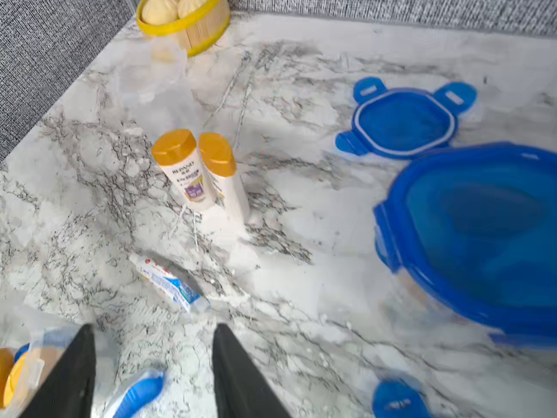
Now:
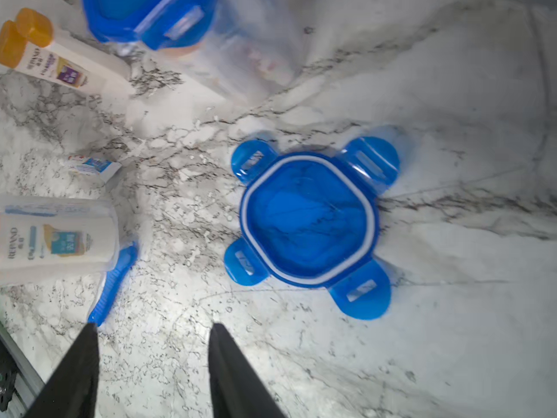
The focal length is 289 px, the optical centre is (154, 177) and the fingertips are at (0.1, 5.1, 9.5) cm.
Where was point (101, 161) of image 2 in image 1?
[190, 288]
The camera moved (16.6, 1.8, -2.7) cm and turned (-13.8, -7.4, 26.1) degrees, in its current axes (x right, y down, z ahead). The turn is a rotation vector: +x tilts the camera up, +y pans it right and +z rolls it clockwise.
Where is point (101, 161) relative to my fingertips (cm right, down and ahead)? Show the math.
Same point in image 1: (190, 288)
Lens distortion: small
With the camera's turn undone = (190, 288) rotated by (13.8, 7.4, -26.1) degrees = (254, 184)
Parallax in x = 254 - 101 = 153 px
Pixels from centre = 254 - 154 = 100 px
Depth = (focal length * move right - pixels from centre * move ahead) / parallax = (289 * 16.6 - 100 * (-2.7)) / 153 = (4797.4 - (-270)) / 153 = 5067.4 / 153 = 33.1 cm
Right of the camera = (x - centre x) * depth / focal length = (101 - 154) * 33.1 / 289 = -6.1 cm
Down from the camera = (y - centre y) * depth / focal length = (161 - 177) * 33.1 / 289 = -1.8 cm
Offset = (right, down, depth) - fingertips = (-6.1, -1.8, 33.1) - (0.1, 5.1, 9.5) = (-6.2, -6.9, 23.6) cm
Would closing now pinch that exact spot? no
